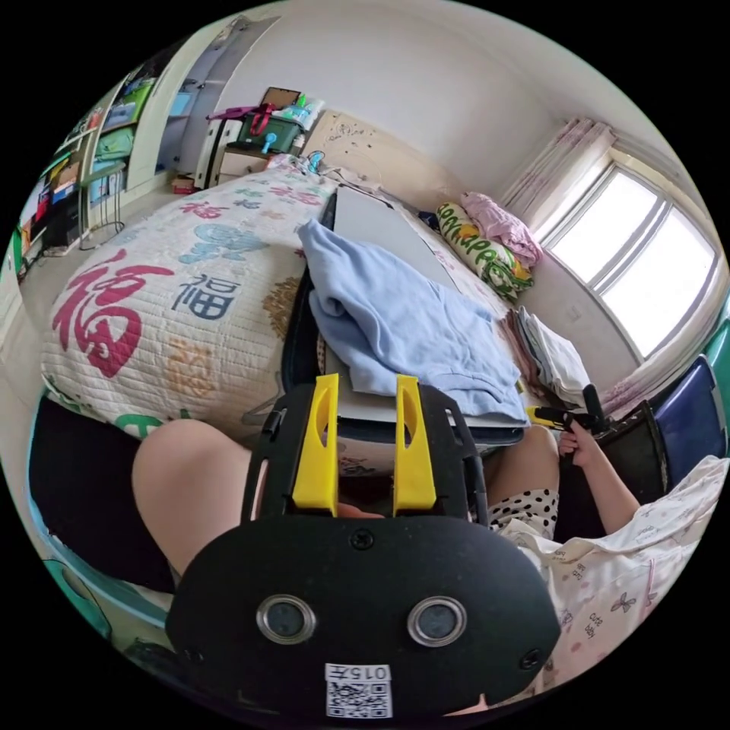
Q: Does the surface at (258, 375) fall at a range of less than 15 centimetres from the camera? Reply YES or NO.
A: NO
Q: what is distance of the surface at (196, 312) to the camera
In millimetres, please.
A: ~294 millimetres
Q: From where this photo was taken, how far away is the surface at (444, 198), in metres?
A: ~2.471 metres
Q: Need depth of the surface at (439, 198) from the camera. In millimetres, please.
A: ~2478 millimetres
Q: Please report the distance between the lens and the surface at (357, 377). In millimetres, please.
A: ~364 millimetres
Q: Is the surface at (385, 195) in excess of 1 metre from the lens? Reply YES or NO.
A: YES
